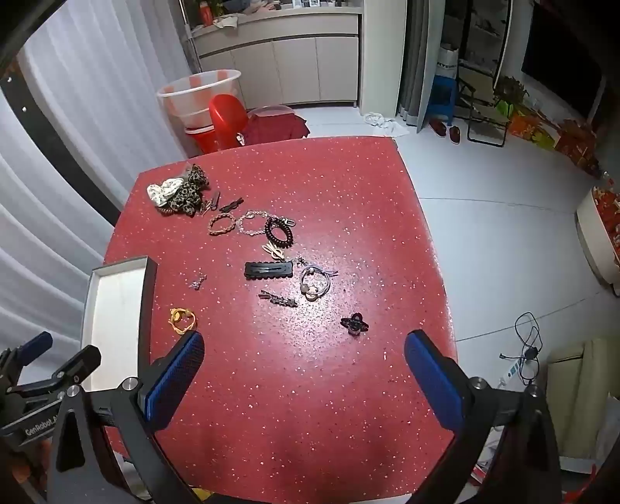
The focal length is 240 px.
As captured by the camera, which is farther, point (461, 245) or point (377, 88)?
point (377, 88)

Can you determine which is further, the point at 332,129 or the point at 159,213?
the point at 332,129

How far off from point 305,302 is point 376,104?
5.455ft

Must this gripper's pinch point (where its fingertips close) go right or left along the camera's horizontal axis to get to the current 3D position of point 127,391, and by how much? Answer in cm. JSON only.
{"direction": "left", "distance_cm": 6.3}

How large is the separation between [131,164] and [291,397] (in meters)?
0.98

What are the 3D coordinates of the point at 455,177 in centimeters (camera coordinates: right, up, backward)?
(93.4, 53.5, -117.4)

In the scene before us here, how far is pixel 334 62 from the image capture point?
46.48 inches

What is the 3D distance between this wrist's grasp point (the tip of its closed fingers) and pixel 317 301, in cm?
23.9

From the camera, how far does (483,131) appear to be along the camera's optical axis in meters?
1.37

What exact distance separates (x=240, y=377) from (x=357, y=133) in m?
1.58

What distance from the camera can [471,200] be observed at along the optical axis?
1.09m

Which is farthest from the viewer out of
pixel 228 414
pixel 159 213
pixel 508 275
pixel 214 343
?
pixel 508 275

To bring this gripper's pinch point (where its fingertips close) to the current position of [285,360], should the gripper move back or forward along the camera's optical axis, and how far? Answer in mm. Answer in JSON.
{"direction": "forward", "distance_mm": 202}

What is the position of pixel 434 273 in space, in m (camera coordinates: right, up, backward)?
(0.225, -0.015, -0.365)

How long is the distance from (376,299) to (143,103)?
117.3cm

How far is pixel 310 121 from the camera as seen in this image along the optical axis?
4.913 ft

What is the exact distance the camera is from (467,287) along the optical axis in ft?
2.98

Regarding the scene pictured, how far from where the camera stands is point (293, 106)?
1594 mm

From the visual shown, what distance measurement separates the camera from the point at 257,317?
36.4 cm

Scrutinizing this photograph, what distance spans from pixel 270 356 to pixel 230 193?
0.34m

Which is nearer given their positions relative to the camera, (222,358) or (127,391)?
(127,391)

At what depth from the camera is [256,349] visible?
1.123 feet

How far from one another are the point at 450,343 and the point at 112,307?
65.3 cm

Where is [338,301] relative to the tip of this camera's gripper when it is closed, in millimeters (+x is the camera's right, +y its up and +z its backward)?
(53, -20, -234)

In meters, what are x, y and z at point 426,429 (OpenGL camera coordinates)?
(0.185, -0.247, -0.259)

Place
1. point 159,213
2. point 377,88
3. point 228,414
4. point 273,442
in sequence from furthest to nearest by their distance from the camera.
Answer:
1. point 377,88
2. point 159,213
3. point 228,414
4. point 273,442

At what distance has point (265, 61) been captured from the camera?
1158 millimetres
